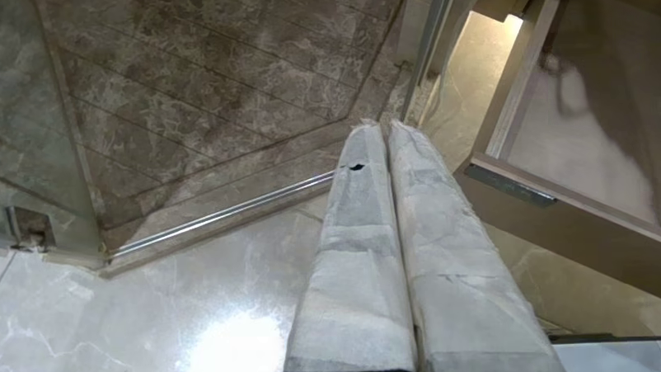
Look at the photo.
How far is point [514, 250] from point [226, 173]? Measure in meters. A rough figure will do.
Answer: 0.53 m.
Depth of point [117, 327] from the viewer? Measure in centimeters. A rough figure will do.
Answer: 90 cm.
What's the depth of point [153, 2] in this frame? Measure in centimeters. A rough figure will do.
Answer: 100 cm.
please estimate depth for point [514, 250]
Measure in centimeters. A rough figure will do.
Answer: 95 cm.
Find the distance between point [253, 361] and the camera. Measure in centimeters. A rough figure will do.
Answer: 90 cm.
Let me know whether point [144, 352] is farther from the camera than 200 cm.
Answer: No.
